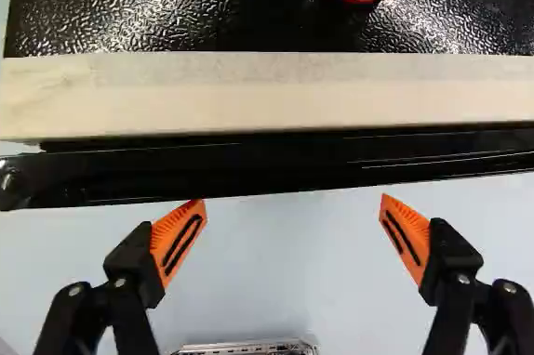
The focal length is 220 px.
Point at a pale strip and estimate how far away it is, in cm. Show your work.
Pixel: (175, 92)
Endpoints: (287, 53), (290, 129)
Size in pixels = √((290 - 287)² + (129 - 53)²) = 76 px
Physical size ≈ 4.9 cm
Depth = focal length · physical size / size in pixels = 220 · 4.9 / 76 = 14.2 cm
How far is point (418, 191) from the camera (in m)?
0.996
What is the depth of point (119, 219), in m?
0.846
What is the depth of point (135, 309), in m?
0.092
